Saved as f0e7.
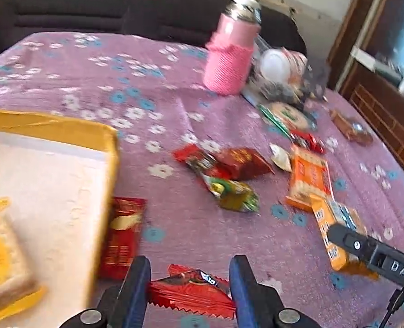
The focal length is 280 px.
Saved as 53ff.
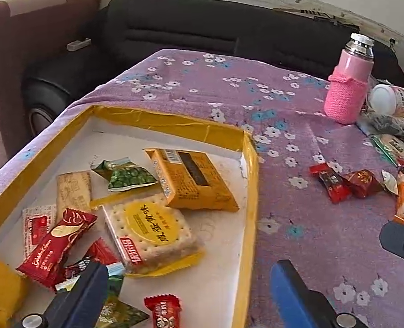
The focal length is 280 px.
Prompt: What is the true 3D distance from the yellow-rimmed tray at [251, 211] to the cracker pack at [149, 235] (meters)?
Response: about 0.095 m

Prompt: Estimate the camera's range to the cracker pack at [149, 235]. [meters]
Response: about 0.234 m

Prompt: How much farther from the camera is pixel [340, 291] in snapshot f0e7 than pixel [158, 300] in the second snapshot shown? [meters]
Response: 0.053 m

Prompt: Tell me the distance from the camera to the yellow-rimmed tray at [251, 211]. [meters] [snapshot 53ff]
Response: about 0.256 m

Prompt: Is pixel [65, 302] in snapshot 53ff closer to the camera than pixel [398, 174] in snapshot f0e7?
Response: yes

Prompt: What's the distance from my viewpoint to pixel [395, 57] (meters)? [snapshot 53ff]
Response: about 1.322 m

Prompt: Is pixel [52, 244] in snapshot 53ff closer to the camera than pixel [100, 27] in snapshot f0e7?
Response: yes

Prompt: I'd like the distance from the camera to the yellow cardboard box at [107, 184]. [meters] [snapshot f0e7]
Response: about 0.217 m

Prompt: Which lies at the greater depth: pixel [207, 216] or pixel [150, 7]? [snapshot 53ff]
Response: pixel [150, 7]

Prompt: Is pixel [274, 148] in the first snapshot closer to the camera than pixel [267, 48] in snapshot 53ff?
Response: yes

